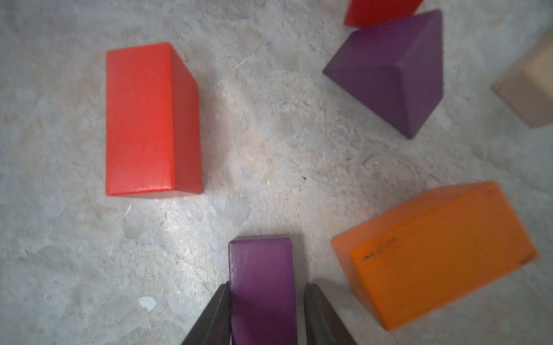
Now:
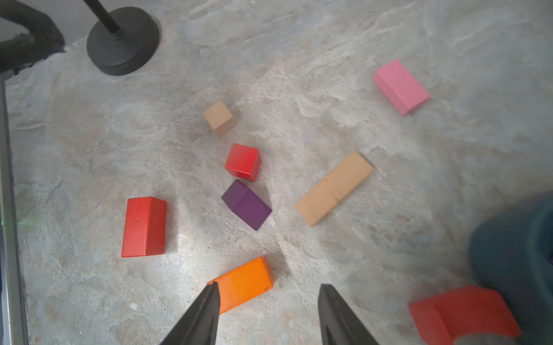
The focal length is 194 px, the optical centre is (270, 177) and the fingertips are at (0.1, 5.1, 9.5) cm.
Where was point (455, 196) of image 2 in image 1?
out of view
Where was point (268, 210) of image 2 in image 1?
[439, 94]
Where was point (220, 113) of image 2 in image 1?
out of view
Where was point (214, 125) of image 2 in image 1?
out of view
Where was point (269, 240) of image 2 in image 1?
[441, 159]
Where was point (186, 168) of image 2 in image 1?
[233, 13]
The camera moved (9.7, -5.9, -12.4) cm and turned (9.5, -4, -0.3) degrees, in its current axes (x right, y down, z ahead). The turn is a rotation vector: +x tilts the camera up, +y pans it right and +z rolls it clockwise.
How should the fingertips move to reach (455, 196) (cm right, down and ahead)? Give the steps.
Same point in image 1: out of view, so can't triangulate
Depth ≈ 20.5 cm
Right of the camera = (x - centre x) × depth / focal length = (455 - 270) × 20.5 / 194 = 19.5 cm
Down from the camera = (y - centre y) × depth / focal length = (196 - 177) × 20.5 / 194 = 2.0 cm
Offset = (right, down, depth) - fingertips = (19.5, 2.0, 20.5) - (0.1, 5.1, 9.5) = (19.4, -3.1, 11.0) cm
Between the fingers? no
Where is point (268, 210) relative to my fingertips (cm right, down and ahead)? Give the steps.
Same point in image 1: (439, 94)
Lens distortion: small
Without the rotation = (439, 94) rotated by (-9.5, 4, 0.3) degrees = (454, 127)
Parallax in x = 454 - 268 = 186 px
Pixels from centre = 454 - 270 = 184 px
Depth = (focal length × move right - pixels from centre × move ahead) / parallax = (194 × 9.7 - 184 × (-12.4)) / 186 = (1881.8 - (-2281.6)) / 186 = 4163.4 / 186 = 22.4 cm
Right of the camera ≈ -0.3 cm
Down from the camera ≈ 3.6 cm
Offset = (right, down, depth) - fingertips = (-0.3, 3.6, 22.4) - (0.1, 5.1, 9.5) = (-0.4, -1.5, 12.9) cm
Between the fingers? no
